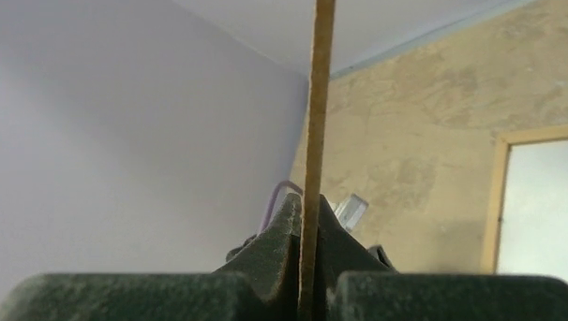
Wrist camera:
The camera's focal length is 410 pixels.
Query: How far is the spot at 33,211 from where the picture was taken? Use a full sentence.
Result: From where the picture was taken, the spot at 33,211 is about 69.3 centimetres away.
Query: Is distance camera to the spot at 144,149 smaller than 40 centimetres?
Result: No
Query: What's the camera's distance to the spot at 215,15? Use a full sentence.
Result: The spot at 215,15 lies at roughly 85.5 centimetres from the camera.
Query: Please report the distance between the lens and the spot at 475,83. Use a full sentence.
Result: In this image, the depth of the spot at 475,83 is roughly 56.7 centimetres.
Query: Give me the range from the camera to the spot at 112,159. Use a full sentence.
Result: Along the camera's viewing axis, the spot at 112,159 is 76.5 centimetres out.
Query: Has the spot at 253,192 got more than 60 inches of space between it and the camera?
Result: No
